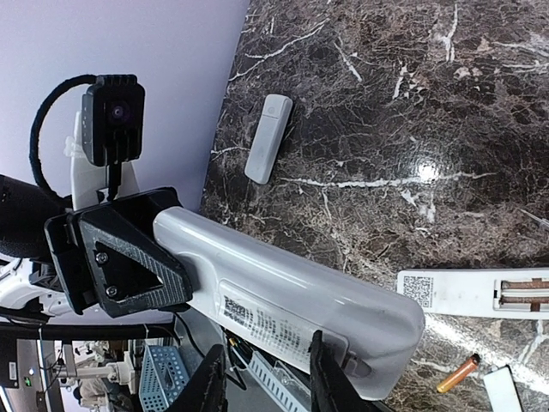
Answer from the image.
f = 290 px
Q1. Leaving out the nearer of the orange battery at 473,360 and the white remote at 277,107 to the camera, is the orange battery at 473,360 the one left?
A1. No

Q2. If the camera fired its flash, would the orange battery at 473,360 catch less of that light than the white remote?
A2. No

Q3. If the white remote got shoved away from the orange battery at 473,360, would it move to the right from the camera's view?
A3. No

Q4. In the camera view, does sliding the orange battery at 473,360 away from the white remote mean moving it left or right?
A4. Right

